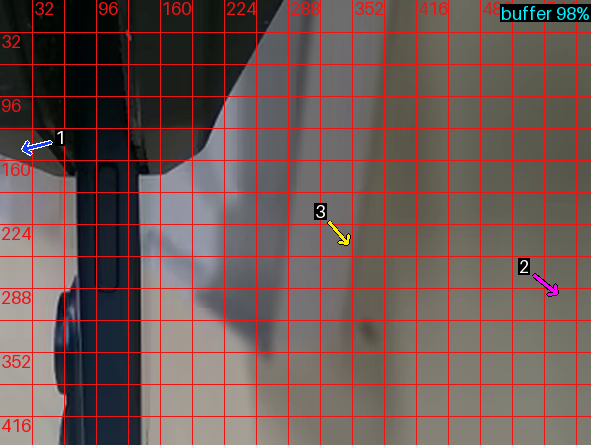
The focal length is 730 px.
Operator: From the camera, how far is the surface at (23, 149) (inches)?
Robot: Around 3.2 inches.
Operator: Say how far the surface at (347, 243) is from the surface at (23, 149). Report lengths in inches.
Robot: 4.0 inches or so.
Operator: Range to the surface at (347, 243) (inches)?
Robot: 6.8 inches, roughly.
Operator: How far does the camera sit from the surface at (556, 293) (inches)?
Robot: That's 5.3 inches.
